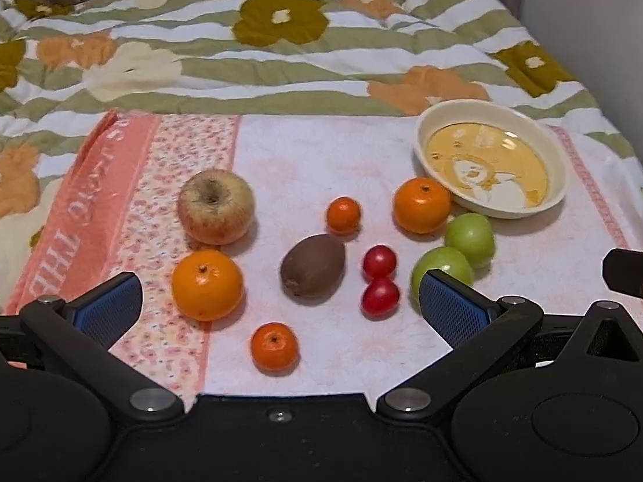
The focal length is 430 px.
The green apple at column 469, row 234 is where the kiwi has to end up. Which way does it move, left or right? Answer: right
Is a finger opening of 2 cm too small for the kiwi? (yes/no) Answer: Yes.
